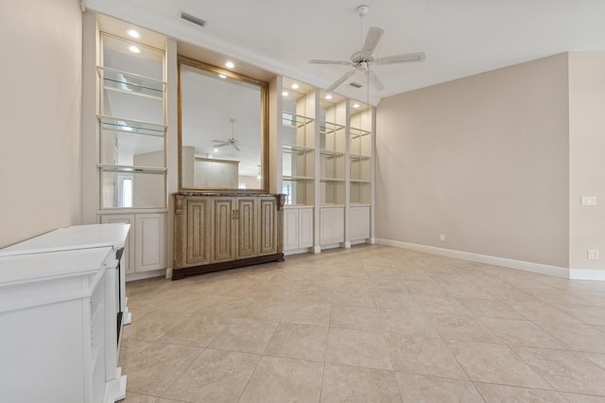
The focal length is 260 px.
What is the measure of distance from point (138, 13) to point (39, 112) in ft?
7.02

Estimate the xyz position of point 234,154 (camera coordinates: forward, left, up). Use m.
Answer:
(4.26, 1.11, 0.77)

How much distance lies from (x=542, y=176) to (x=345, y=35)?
358 cm

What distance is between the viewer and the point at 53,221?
1951mm

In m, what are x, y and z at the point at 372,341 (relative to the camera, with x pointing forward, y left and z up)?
(1.96, -0.53, -1.05)

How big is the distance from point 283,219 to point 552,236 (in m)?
4.07

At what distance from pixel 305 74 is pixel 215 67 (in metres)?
1.59

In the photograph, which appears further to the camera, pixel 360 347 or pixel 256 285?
pixel 256 285

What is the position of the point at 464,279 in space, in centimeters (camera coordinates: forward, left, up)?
(348, -218, -105)

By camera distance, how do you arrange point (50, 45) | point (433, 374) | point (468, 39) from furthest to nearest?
point (468, 39) > point (50, 45) > point (433, 374)

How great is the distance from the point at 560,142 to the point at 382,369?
14.0 ft

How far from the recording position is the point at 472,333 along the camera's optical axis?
82.0 inches

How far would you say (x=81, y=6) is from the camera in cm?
279

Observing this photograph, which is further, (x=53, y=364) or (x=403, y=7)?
(x=403, y=7)

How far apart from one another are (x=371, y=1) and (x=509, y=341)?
11.5 ft

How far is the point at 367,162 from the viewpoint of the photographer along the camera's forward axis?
613 cm

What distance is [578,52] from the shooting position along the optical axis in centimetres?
365

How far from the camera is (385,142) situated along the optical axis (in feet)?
19.4

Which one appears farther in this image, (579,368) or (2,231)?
(579,368)

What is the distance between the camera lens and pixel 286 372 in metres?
1.60

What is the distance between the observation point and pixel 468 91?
461 cm

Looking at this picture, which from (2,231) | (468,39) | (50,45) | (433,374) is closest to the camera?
(2,231)

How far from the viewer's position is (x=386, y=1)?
2891 millimetres
